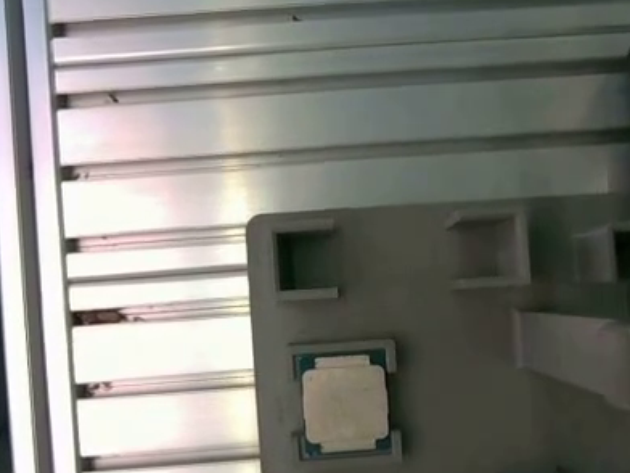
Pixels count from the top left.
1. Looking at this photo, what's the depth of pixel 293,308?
The distance from the camera to pixel 293,308 is 13.5 in.
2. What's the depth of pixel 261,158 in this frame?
Seen from the camera, pixel 261,158 lies at a depth of 14.0 in.
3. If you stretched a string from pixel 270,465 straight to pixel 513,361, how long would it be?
Going straight from pixel 270,465 to pixel 513,361 covers 5.6 in.
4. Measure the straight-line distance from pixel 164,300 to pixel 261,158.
The distance separating pixel 164,300 and pixel 261,158 is roughly 3.7 in.
